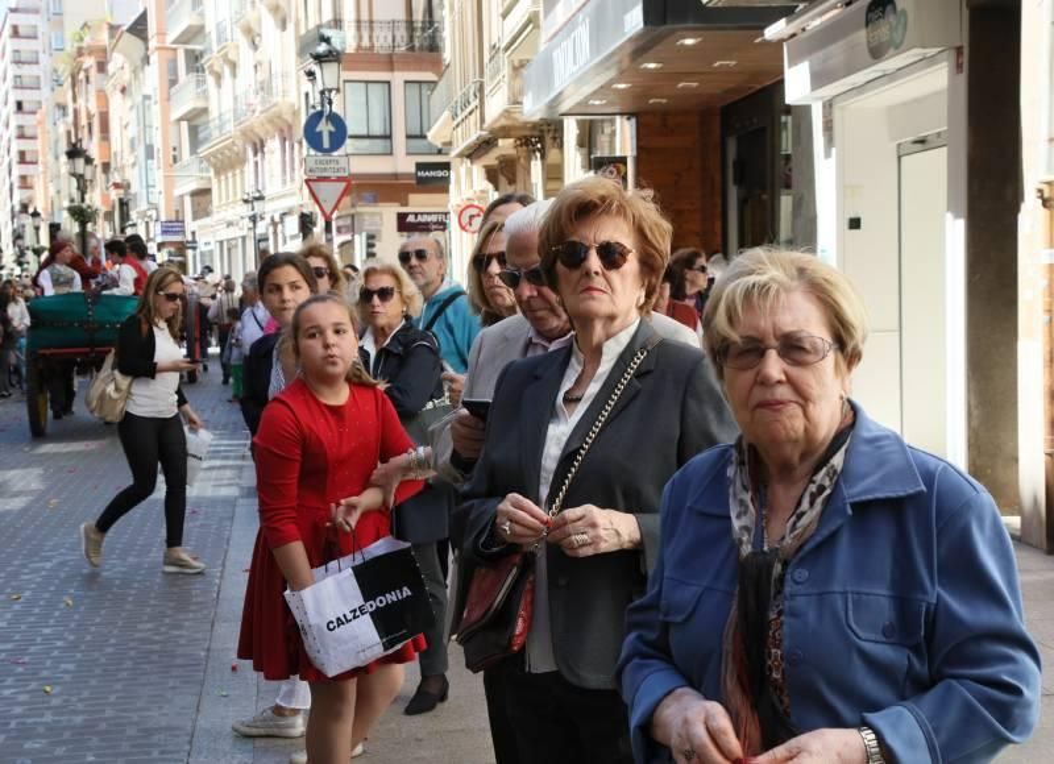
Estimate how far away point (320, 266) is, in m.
8.070
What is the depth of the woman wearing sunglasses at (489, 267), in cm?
548.4
